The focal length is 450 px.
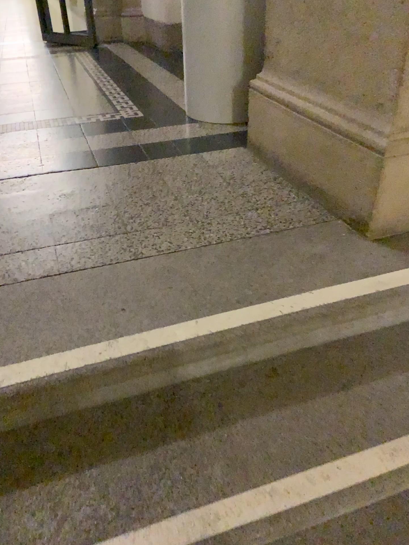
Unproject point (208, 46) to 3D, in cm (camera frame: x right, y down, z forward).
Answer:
(2, -100, 200)

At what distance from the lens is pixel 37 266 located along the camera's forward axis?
119 cm

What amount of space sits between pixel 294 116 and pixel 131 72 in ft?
8.33

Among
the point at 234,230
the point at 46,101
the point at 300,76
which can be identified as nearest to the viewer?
the point at 234,230

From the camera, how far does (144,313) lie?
1.01m

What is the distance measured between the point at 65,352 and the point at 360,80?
99cm

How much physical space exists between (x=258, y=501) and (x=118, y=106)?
2.34 meters

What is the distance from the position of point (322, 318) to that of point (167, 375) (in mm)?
369

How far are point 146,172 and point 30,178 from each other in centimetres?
43

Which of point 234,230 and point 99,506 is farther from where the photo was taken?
point 234,230

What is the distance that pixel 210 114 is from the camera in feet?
7.05

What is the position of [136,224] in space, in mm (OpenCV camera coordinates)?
(-207, -147, 1372)

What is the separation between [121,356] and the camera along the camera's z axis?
2.93ft

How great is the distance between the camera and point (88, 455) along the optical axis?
0.90 metres

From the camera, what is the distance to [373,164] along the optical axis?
3.77 ft

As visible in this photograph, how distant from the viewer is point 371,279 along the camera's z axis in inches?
42.8

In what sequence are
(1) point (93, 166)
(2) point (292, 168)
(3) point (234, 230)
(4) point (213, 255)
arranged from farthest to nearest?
(1) point (93, 166), (2) point (292, 168), (3) point (234, 230), (4) point (213, 255)

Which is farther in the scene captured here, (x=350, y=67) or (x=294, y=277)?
(x=350, y=67)

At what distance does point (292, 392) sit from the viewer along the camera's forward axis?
1.02 m

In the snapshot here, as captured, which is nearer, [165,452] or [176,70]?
[165,452]

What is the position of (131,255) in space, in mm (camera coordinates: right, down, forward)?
(-195, -44, 1216)

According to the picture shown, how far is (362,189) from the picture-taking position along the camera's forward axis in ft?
3.95

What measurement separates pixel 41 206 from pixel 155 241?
0.47 metres
